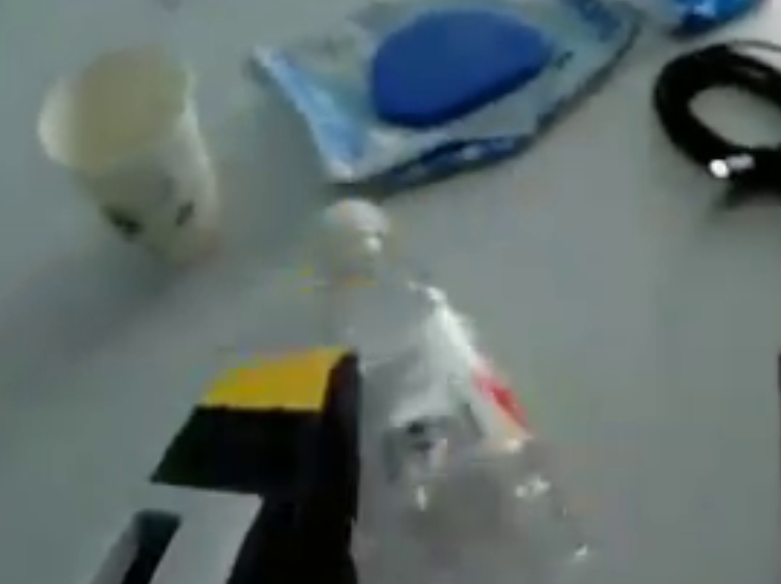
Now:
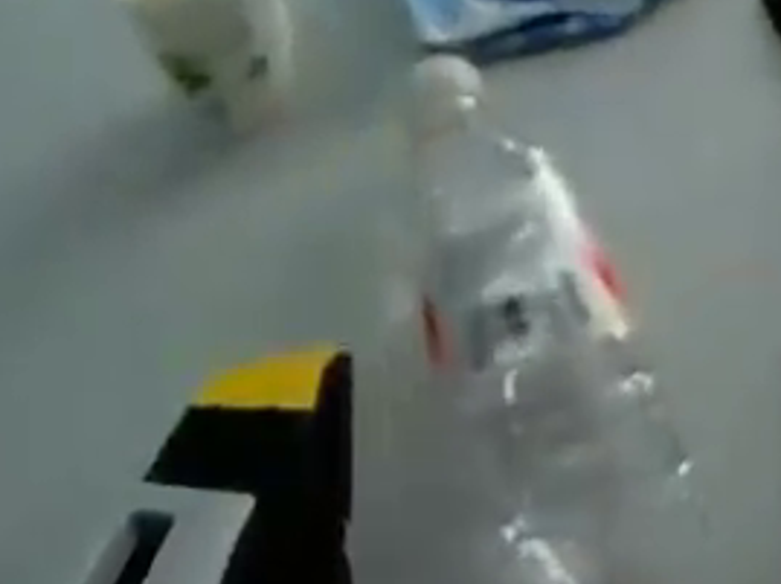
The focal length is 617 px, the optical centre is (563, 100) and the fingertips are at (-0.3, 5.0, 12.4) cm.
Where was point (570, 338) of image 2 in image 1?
[469, 454]
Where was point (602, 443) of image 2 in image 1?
[513, 534]
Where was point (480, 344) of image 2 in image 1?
[392, 461]
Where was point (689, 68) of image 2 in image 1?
[584, 184]
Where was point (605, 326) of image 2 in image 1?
[500, 443]
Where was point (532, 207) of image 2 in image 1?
[431, 342]
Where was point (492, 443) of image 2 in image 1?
[418, 537]
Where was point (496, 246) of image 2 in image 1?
[400, 378]
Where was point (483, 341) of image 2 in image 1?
[395, 459]
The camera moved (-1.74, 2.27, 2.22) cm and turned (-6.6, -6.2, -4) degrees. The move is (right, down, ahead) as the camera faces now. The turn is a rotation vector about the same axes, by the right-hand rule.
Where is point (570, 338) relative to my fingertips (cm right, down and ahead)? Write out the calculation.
In image 1: (469, 454)
Lens distortion: too large to triangulate
Depth by eye: about 13.9 cm
Right of the camera: about 0.2 cm
Down from the camera: about 5.7 cm
From the fingertips = (right, down, depth) - fingertips = (0.2, 5.7, 13.9) - (-0.3, 5.0, 12.4) = (0.5, 0.7, 1.5) cm
Between the fingers? maybe
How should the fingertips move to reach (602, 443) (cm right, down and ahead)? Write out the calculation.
In image 1: (513, 534)
Lens distortion: too large to triangulate
Depth by eye: about 13.7 cm
Right of the camera: about 1.0 cm
Down from the camera: about 8.6 cm
From the fingertips = (right, down, depth) - fingertips = (1.0, 8.6, 13.7) - (-0.3, 5.0, 12.4) = (1.3, 3.6, 1.3) cm
Between the fingers? no
